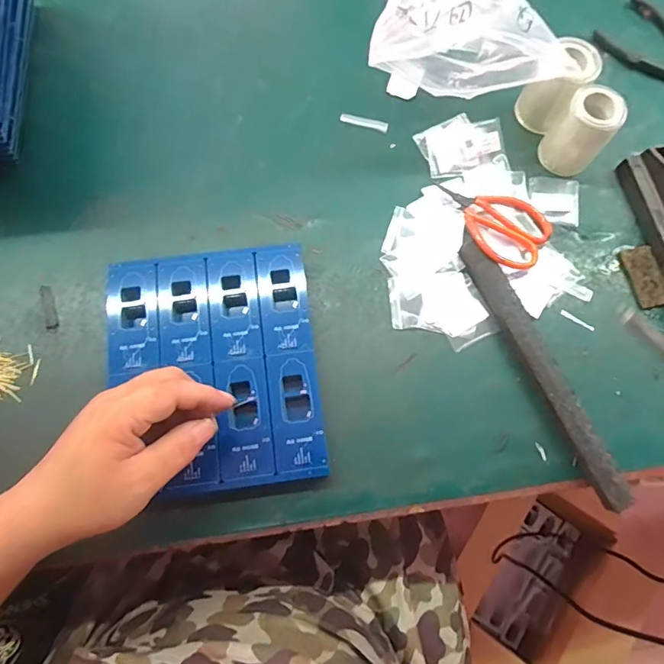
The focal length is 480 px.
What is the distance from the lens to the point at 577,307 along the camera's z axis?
0.417 metres

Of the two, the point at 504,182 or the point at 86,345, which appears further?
the point at 504,182

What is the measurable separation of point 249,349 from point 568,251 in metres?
0.301

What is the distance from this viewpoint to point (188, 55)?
47.8 centimetres

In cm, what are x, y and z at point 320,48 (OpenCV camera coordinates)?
(-1.2, -29.6, 49.6)

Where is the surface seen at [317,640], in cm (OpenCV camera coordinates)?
(-1.1, 24.7, 38.1)

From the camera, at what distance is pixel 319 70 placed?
486mm

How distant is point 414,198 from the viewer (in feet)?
1.452

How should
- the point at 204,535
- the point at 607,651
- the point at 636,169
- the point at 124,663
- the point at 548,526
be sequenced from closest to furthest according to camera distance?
the point at 124,663 < the point at 204,535 < the point at 636,169 < the point at 607,651 < the point at 548,526

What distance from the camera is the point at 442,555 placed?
517 mm

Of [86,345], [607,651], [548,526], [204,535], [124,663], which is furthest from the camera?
[548,526]

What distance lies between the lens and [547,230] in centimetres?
42.8

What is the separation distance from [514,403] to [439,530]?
8.43 inches

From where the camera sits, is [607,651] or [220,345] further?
[607,651]

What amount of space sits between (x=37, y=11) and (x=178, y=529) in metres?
0.531

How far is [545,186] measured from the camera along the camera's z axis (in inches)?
17.80

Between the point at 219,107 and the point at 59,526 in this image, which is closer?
the point at 59,526

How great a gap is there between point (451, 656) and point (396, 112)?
0.542m

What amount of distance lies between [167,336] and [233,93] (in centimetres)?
25.5

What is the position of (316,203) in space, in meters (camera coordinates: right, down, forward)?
(-0.015, -0.120, 0.443)

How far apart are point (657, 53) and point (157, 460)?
0.612 meters

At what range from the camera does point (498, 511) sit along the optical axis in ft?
2.915

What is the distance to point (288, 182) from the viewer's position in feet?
1.471
